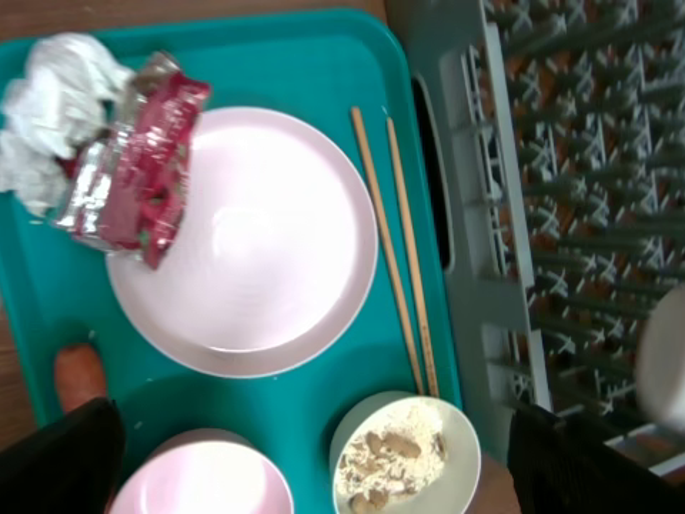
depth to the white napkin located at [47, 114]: 0.244 m
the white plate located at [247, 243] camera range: 0.333 m
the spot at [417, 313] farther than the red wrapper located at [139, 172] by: 0.116 m
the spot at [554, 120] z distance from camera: 0.396 m
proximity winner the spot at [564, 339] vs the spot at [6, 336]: the spot at [6, 336]
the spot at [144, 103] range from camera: 0.264 m
